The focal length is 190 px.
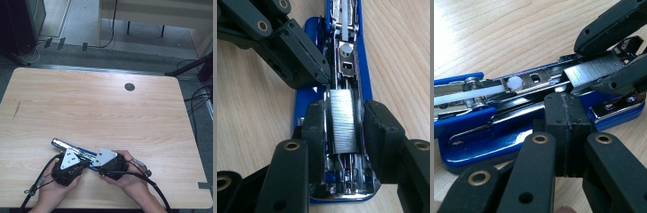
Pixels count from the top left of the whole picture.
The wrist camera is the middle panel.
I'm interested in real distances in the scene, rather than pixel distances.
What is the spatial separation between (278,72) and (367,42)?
9.9 centimetres

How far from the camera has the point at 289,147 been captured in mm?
66

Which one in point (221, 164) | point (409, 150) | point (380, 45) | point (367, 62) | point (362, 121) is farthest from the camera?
point (380, 45)

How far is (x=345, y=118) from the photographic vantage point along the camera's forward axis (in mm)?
91

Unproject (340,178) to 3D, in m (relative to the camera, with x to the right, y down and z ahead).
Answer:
(0.009, 0.038, 0.101)

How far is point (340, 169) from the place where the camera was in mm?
94

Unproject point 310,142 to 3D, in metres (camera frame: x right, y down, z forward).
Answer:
(-0.005, 0.013, 0.070)

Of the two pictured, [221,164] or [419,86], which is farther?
[419,86]

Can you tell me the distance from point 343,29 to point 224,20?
0.241ft

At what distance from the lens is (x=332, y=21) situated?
12.6 cm

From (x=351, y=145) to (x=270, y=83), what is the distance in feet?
0.254

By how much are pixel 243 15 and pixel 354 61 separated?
0.067 meters

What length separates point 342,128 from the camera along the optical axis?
0.089 meters

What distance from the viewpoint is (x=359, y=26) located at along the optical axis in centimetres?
13.0

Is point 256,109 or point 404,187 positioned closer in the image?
point 404,187

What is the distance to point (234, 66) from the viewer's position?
13.4 centimetres

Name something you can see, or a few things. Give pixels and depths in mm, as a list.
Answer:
- staple strip (343,121): 90 mm

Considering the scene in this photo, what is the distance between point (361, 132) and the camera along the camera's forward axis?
0.294ft
